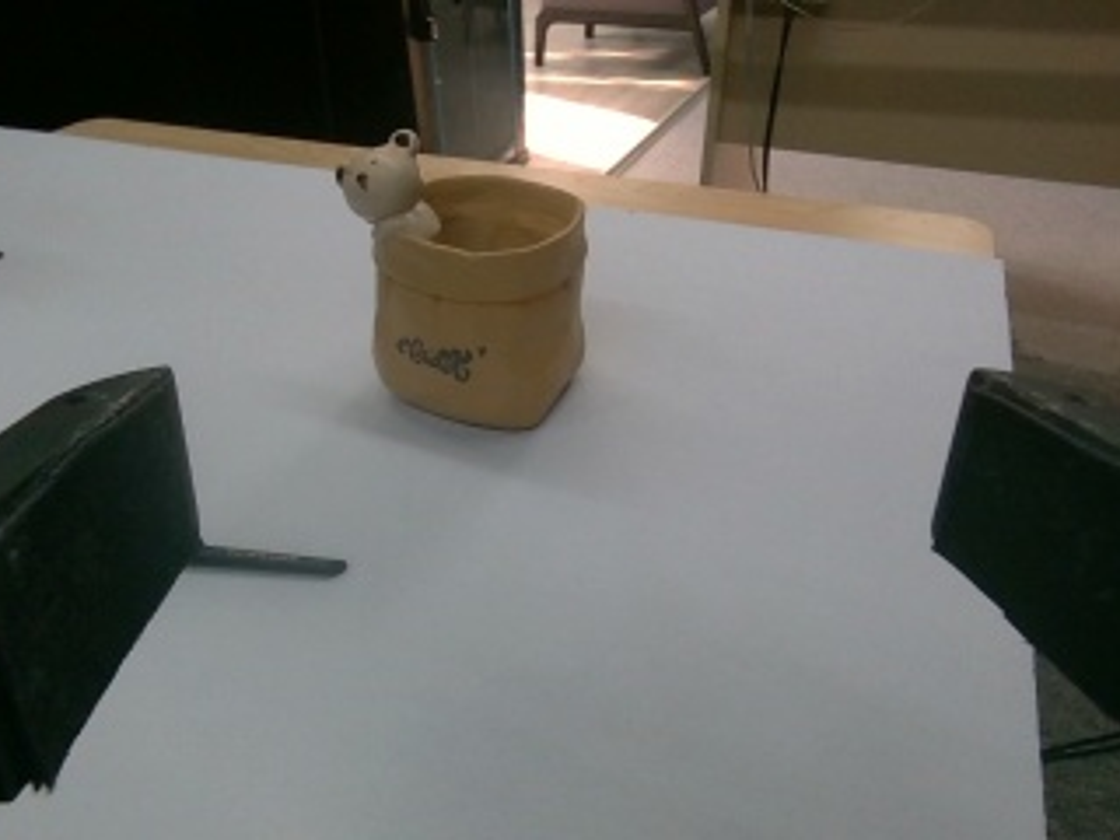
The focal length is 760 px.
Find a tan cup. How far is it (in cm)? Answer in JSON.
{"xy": [484, 316], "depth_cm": 26.7}
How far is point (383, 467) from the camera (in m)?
0.286
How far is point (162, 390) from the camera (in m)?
0.085
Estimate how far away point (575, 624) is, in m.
0.225
